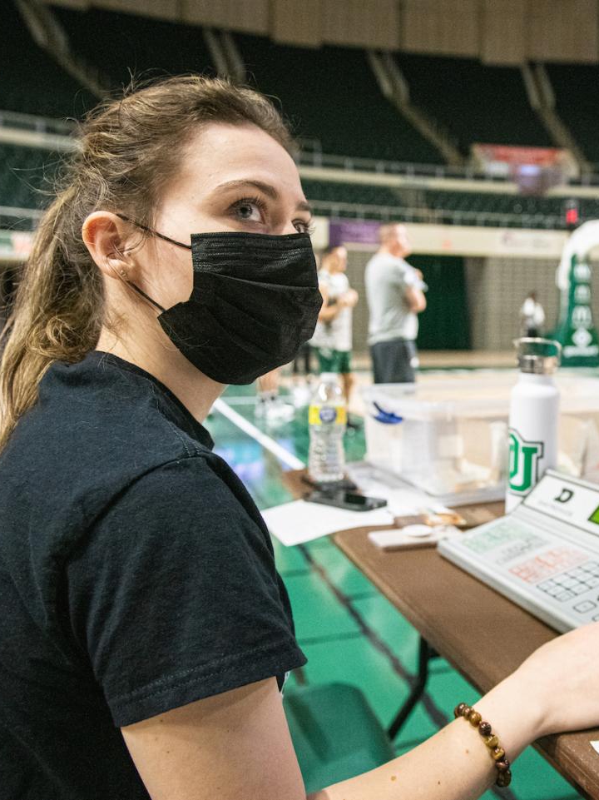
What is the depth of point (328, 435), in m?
1.813
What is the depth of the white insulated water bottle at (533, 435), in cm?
128.0
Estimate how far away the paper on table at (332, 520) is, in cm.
143.3
